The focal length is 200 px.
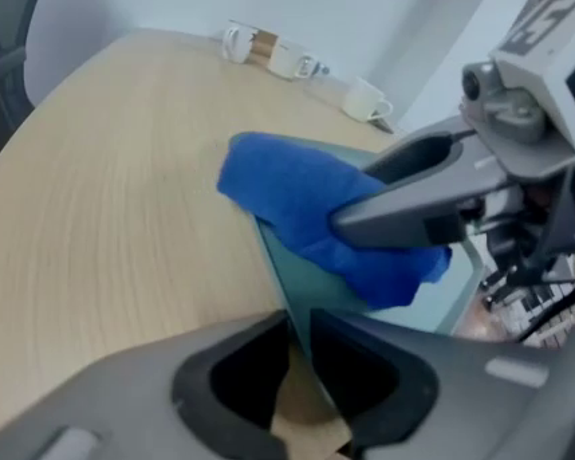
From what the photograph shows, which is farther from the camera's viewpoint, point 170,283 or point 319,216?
point 319,216

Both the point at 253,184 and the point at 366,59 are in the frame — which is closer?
the point at 253,184

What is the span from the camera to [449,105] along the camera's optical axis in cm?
96.5

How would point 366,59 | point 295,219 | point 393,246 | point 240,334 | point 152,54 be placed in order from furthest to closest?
point 366,59
point 152,54
point 295,219
point 393,246
point 240,334

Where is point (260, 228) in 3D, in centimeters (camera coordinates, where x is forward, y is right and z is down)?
(14.3, -1.9, -0.1)

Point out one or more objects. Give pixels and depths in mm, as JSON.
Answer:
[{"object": "cloth", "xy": [308, 193], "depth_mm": 121}]

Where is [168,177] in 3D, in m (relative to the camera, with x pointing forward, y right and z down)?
(0.138, -0.092, -0.039)

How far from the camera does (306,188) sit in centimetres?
12.0

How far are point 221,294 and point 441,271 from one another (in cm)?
14.6

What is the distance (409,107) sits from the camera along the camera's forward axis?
90.1cm

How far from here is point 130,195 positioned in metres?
0.117

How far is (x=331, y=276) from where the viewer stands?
148 millimetres

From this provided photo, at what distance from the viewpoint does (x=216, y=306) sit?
105 mm

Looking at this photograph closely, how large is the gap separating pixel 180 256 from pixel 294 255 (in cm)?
7.6

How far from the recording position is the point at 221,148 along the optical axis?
183mm

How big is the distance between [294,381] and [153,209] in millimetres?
144

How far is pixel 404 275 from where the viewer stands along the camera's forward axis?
0.388 ft
